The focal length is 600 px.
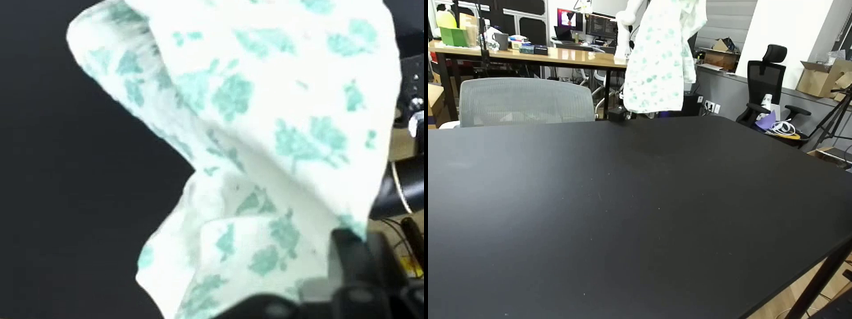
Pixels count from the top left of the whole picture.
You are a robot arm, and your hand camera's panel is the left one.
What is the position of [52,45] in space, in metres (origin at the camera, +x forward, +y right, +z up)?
(0.560, -0.141, 0.102)

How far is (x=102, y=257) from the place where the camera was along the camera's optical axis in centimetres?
77.2

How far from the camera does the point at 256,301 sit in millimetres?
119

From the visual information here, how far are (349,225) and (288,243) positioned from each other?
0.75 inches

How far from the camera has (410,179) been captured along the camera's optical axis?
42.0cm

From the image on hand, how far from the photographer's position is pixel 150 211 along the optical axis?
2.390 ft

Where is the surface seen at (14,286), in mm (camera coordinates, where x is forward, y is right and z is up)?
(778, -251, -163)

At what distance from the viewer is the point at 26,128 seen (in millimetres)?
616

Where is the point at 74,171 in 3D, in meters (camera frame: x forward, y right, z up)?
(0.665, -0.148, -0.014)

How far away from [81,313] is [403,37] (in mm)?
557

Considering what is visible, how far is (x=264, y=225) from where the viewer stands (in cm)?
17.5

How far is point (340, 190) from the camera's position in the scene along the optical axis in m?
0.159

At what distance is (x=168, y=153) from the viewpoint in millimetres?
673

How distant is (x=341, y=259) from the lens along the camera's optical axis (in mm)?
148
